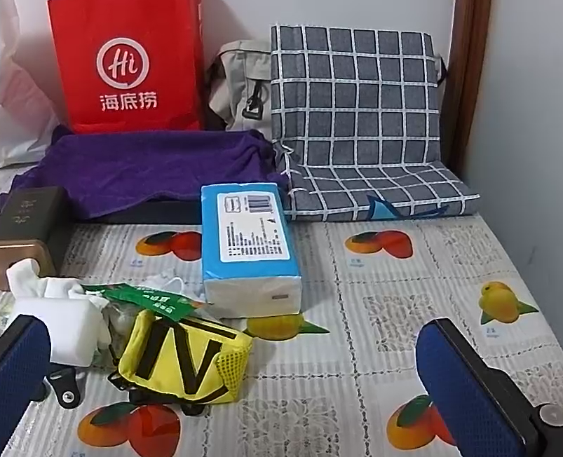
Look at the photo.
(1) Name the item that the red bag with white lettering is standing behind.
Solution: The purple cloth
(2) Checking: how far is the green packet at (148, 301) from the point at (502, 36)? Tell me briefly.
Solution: Going straight from the green packet at (148, 301) to the point at (502, 36) covers 0.701 metres.
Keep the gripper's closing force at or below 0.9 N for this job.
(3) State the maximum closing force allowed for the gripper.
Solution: 0.9 N
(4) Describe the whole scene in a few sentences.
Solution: A table or similar surface with a fruit-print cover holds a blue and white packet, a yellow and black pouch, a green packet and some white items. Behind them are a purple cloth, a red bag, a light-coloured backpack and a grey checked cushion. Two dark blue gripper fingers reach in from the lower left and right.
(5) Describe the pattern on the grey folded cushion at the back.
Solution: White grid lines
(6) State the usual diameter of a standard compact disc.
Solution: A standard compact disc is 12 centimetres in diameter.
